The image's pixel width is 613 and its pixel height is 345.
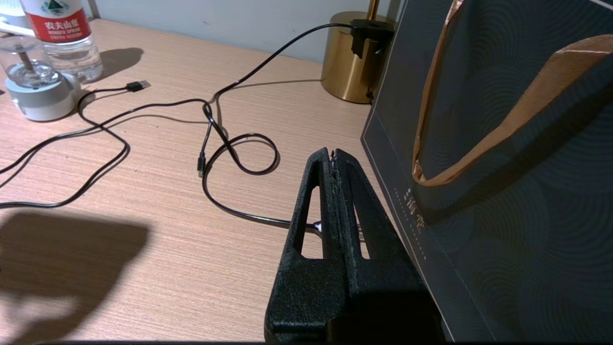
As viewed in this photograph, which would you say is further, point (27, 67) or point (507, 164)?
point (27, 67)

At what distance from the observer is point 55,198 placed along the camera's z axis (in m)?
0.33

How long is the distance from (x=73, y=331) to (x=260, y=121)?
312 mm

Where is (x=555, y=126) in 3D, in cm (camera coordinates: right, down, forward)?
(13.9, -2.6, 17.9)

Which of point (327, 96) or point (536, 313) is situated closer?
point (536, 313)

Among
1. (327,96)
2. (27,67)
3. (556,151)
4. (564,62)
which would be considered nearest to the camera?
(564,62)

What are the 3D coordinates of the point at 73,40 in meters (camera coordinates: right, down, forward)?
(-0.308, -0.174, 0.422)

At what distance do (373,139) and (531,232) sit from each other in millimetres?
240

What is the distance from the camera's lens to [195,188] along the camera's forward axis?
0.36 meters

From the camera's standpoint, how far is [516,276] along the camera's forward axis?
21.1cm

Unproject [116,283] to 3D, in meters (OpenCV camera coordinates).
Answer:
(-0.163, 0.095, 0.274)

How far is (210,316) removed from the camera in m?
0.27

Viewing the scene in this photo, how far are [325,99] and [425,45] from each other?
0.801 ft

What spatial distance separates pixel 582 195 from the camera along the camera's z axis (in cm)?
16.7

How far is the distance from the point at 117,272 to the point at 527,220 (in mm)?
320

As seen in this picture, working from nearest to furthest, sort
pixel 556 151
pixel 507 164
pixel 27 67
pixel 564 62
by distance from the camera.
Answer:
pixel 564 62 < pixel 556 151 < pixel 507 164 < pixel 27 67

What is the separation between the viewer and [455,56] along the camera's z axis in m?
0.26

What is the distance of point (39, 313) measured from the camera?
25.0cm

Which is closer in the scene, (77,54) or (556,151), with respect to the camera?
(556,151)

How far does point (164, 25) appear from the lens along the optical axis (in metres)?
0.61

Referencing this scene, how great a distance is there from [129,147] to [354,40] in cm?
33.3

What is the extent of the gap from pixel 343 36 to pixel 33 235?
0.44 metres

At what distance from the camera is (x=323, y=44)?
0.59m
